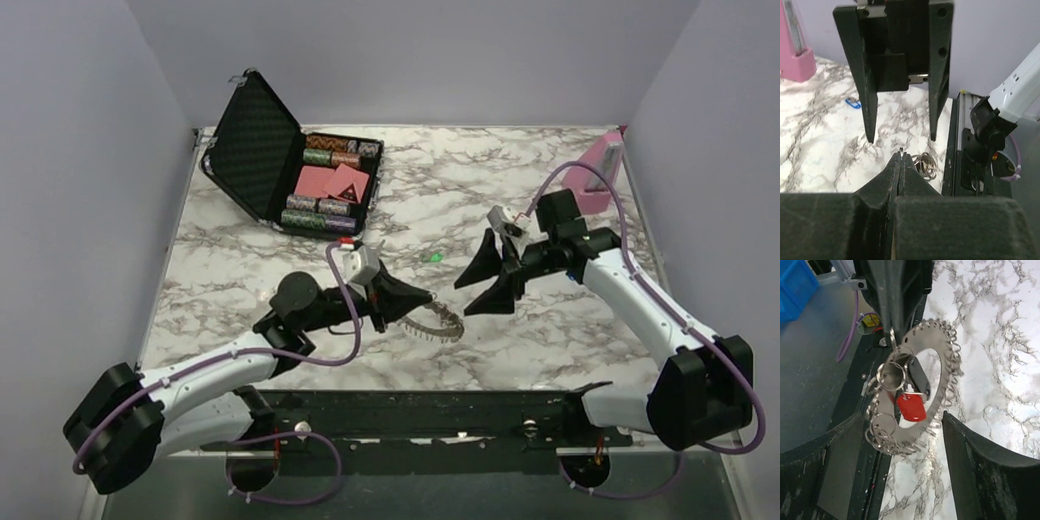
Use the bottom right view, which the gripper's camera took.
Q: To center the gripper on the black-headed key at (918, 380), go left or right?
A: right
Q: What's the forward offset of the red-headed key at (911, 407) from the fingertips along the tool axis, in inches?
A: 0.5in
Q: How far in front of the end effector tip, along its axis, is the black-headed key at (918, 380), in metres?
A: 0.034m
